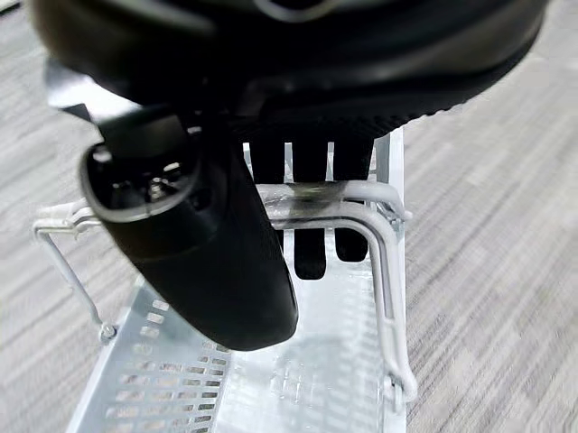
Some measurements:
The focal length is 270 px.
need distance pixel (18, 315) to pixel (417, 183)
Give it in mm. A rough figure will do.

~1118 millimetres

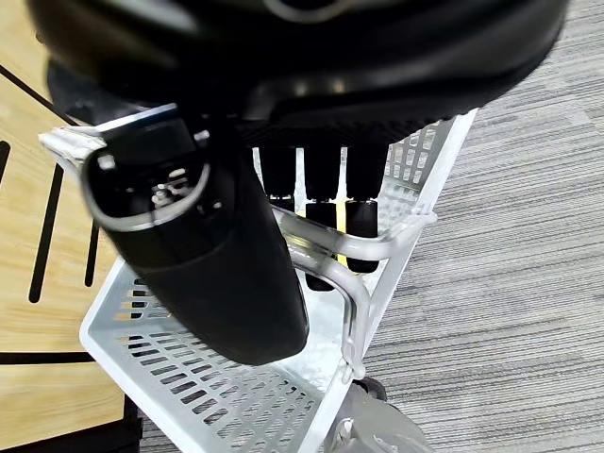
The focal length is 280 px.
need distance pixel (57, 326) to pixel (28, 112)
Give it in mm. A rough figure will do.

~392 millimetres

